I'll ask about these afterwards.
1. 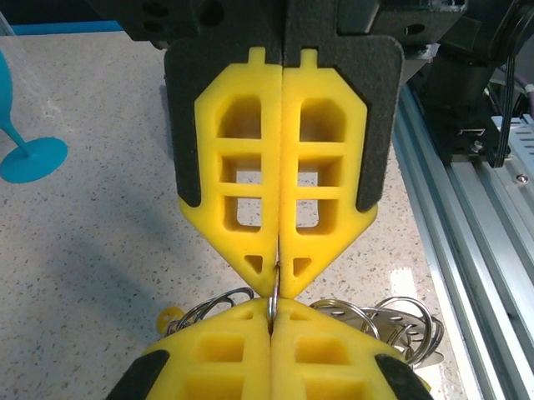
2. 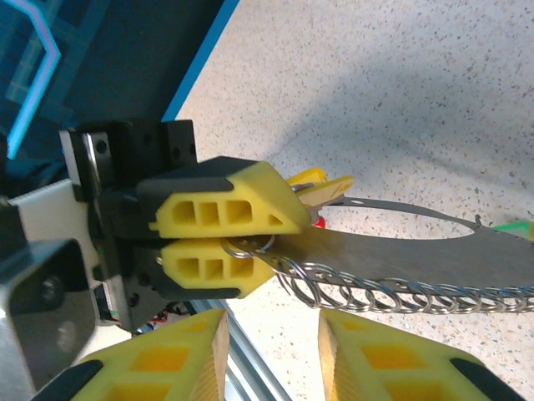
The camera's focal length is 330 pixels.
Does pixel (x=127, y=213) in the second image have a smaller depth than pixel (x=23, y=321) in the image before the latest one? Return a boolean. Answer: True
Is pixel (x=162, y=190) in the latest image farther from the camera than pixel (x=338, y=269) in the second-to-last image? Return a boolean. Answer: False
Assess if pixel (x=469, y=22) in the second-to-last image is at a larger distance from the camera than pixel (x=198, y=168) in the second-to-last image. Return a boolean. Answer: True
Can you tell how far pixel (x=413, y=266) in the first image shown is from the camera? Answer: Approximately 0.269 m.
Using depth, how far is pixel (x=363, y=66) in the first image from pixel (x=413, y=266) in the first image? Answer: Approximately 0.240 m.
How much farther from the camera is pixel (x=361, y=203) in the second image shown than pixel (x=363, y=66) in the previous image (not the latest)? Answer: 0.262 m.
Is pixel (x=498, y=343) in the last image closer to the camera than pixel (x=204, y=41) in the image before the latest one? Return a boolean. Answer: False
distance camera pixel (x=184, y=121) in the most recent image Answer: Approximately 0.177 m.
